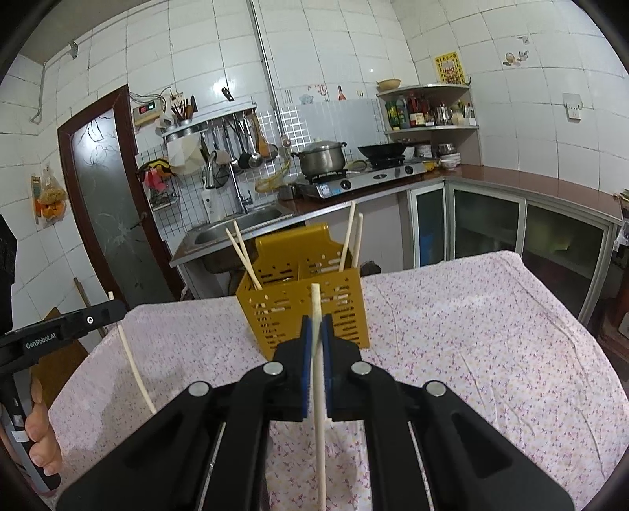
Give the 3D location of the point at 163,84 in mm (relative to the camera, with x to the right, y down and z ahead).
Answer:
(-965, -1102, 1009)

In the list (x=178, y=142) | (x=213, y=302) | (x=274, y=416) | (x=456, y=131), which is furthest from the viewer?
(x=456, y=131)

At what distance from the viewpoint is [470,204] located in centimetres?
117.8

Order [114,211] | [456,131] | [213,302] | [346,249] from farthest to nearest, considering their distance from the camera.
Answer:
[456,131] → [114,211] → [213,302] → [346,249]

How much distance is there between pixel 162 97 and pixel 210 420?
168.0 centimetres

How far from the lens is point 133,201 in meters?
1.21

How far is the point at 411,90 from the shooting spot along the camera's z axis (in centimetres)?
136.9

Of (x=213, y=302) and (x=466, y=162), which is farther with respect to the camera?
(x=466, y=162)

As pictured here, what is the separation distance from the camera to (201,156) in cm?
117.9

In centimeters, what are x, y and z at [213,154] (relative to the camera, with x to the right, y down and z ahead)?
(-52.5, -53.0, 108.5)

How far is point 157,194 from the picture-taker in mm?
1106

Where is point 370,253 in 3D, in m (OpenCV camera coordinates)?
(0.303, -0.025, 1.320)

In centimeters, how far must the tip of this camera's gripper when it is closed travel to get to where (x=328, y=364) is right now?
4.2

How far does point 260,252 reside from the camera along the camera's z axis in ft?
1.13

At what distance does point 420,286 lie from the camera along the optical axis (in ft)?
1.36

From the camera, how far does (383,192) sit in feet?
3.74

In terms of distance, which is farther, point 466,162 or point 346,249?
point 466,162

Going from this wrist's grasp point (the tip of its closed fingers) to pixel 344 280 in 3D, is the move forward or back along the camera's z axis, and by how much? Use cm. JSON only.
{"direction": "forward", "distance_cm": 15.3}

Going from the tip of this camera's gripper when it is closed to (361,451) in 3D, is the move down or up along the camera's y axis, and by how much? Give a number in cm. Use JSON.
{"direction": "down", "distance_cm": 16.1}

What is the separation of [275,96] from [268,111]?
0.12 metres

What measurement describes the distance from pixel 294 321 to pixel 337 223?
2.988 ft

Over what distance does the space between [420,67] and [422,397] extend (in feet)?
7.92

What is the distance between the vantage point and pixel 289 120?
1.40m

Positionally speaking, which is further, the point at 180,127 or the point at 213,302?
the point at 180,127

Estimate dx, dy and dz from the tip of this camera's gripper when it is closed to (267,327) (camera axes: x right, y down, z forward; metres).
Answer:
(-0.064, 0.055, 0.177)

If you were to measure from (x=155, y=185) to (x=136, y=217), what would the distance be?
0.27 metres

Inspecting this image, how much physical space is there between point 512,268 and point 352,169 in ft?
4.30
